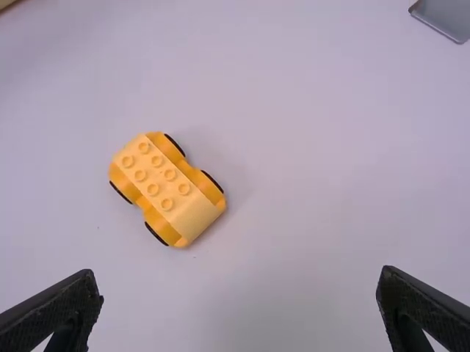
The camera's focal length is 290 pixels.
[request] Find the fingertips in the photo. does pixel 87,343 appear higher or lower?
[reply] lower
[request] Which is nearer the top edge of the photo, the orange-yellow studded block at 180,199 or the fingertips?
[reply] the orange-yellow studded block at 180,199
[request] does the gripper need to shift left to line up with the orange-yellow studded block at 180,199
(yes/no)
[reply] yes
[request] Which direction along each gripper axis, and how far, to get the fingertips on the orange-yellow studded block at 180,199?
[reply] left 0.040 m; down 0.029 m; forward 0.106 m
